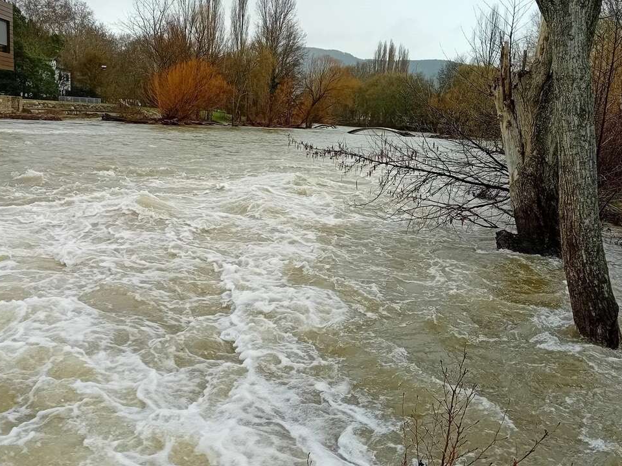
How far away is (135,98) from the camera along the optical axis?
43735mm

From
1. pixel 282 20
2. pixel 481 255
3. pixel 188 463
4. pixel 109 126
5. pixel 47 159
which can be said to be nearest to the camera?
pixel 188 463

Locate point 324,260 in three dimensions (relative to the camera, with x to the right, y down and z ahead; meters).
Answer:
(0.16, 0.34, 7.05)

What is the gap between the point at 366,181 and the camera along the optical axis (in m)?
14.6

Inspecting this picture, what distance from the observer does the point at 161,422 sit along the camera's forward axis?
134 inches

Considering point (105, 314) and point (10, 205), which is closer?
point (105, 314)

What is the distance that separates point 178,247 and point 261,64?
37.8 m

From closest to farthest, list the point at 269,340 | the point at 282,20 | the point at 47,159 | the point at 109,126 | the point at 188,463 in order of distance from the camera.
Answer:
1. the point at 188,463
2. the point at 269,340
3. the point at 47,159
4. the point at 109,126
5. the point at 282,20

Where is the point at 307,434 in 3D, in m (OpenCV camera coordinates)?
(-0.02, 1.21, 3.41)

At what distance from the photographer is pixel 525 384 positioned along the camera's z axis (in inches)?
164

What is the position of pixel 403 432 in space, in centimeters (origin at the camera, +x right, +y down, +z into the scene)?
(56, 122, 349)

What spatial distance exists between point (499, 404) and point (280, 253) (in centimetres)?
381

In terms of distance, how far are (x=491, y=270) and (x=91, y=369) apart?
4784mm

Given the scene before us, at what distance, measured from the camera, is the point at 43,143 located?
17761 millimetres

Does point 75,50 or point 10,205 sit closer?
point 10,205

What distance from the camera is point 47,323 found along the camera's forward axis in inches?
182

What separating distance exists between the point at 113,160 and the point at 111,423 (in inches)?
484

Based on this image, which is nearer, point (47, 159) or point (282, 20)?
point (47, 159)

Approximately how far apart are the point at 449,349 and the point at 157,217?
5375 mm

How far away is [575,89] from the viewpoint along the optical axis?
14.4 feet

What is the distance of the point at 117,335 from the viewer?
4.55 meters

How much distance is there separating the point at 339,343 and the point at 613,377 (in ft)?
6.71

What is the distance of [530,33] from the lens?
9.46 meters
